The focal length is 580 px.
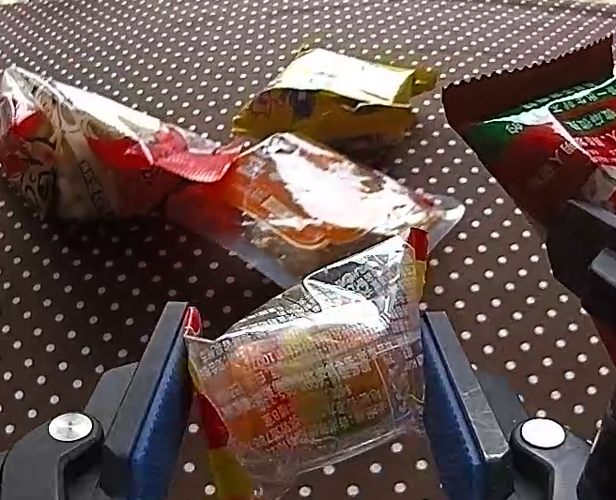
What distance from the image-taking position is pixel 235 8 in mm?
444

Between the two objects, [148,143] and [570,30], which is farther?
[570,30]

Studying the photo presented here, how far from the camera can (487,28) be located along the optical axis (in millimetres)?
423

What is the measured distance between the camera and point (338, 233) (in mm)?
234

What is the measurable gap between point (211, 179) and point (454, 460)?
0.574 ft

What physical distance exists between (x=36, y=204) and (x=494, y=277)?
22.6 centimetres

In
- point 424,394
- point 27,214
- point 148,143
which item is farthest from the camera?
point 27,214

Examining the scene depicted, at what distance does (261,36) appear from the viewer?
41.1 cm

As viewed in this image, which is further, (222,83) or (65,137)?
(222,83)

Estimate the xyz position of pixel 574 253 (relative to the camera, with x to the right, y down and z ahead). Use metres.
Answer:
(0.061, 0.002, 0.124)

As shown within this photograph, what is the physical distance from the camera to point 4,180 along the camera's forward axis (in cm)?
30.6

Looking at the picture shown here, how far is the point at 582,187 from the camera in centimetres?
12.1

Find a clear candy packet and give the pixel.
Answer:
[308,365]

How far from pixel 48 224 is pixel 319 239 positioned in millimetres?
150

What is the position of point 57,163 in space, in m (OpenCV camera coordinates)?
(-0.119, -0.039, 0.258)

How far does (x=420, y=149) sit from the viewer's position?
1.055ft

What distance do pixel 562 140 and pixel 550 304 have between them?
0.147 meters

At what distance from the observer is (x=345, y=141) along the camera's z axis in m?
0.300
